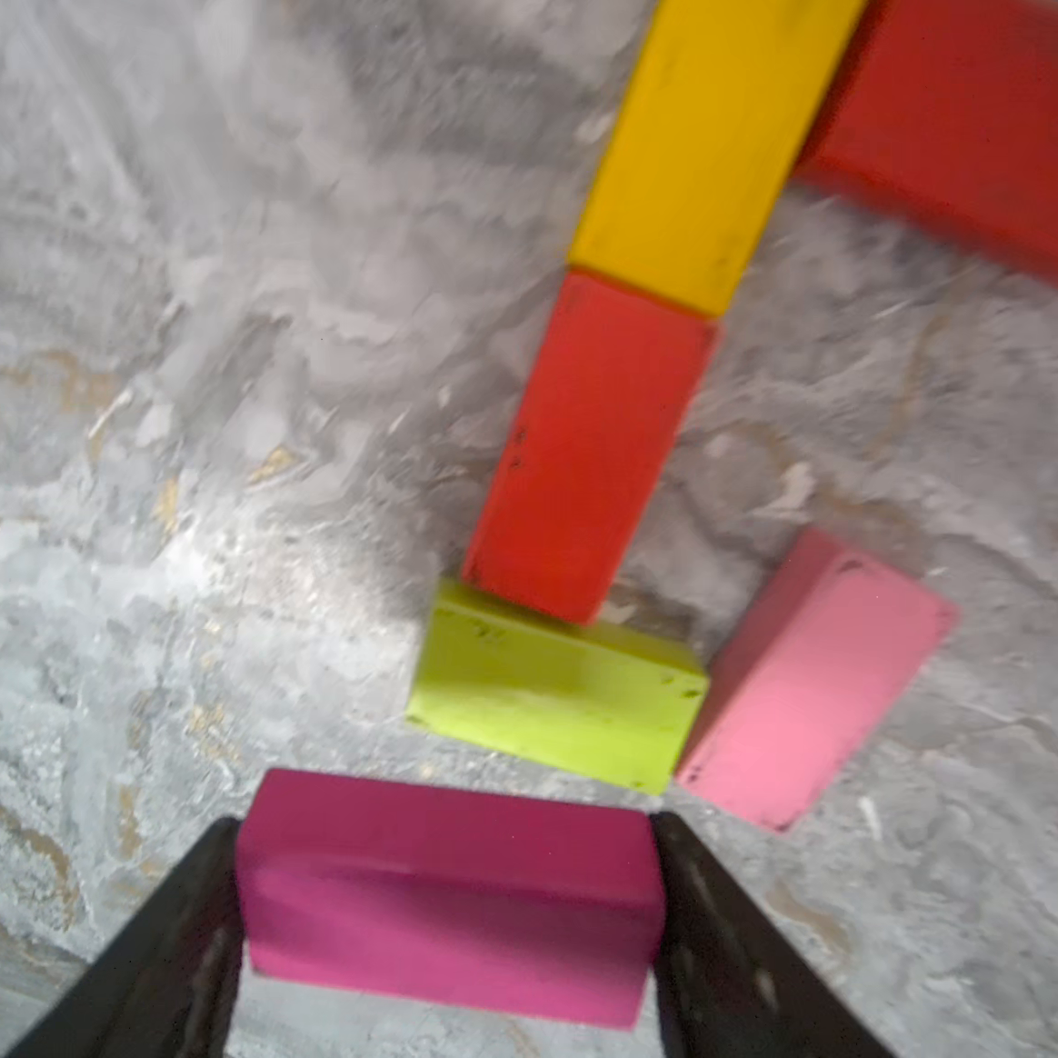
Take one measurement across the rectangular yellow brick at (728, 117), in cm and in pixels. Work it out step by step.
Real size ≈ 3.0 cm
Endpoints: (631, 79), (800, 146)
Size in pixels = √((800 − 631)² + (146 − 79)²) = 182 px
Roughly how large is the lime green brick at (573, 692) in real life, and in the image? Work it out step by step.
Real size ≈ 6.1 cm
Endpoints: (423, 651), (690, 725)
Size in pixels = √((690 − 423)² + (725 − 651)²) = 277 px
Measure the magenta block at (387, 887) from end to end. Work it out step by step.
Real size ≈ 5.8 cm
Endpoints: (237, 867), (663, 924)
Size in pixels = √((663 − 237)² + (924 − 867)²) = 430 px
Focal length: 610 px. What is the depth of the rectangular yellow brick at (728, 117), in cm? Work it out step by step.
Depth = focal length × real size / size in pixels = 610 × 3.0 / 182 = 10.1 cm
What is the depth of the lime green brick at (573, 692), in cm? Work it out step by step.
Depth = focal length × real size / size in pixels = 610 × 6.1 / 277 = 13.4 cm
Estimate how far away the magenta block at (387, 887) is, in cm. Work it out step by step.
Depth = focal length × real size / size in pixels = 610 × 5.8 / 430 = 8.2 cm
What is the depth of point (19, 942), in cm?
18.8
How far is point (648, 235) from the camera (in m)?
0.108
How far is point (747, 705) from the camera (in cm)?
13.2
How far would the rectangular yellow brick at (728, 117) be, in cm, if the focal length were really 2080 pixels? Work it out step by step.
Depth = focal length × real size / size in pixels = 2080 × 3.0 / 182 = 34.3 cm
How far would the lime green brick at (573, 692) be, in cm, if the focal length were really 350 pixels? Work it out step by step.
Depth = focal length × real size / size in pixels = 350 × 6.1 / 277 = 7.7 cm
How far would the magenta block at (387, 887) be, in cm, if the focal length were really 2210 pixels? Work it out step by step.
Depth = focal length × real size / size in pixels = 2210 × 5.8 / 430 = 29.8 cm
